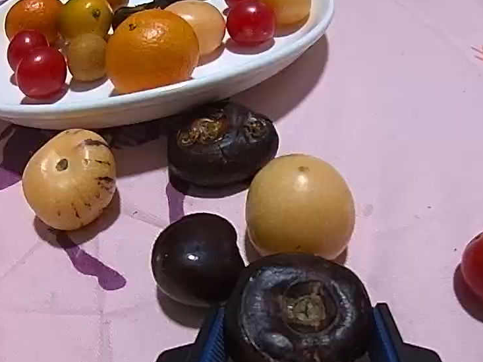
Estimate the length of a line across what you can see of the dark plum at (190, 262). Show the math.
Real span ≈ 2.9 cm
Edges: (152, 272), (238, 252)
Span in pixels = √((238 - 152)² + (272 - 252)²) = 88 px
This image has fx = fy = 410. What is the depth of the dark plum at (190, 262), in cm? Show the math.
Distance = focal length · real span / span in pixels = 410 · 2.9 / 88 = 13.5 cm
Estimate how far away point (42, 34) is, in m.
0.20
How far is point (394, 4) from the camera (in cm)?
31.9
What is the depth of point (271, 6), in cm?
23.0
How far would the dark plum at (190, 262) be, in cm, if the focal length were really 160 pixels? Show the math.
Distance = focal length · real span / span in pixels = 160 · 2.9 / 88 = 5.3 cm
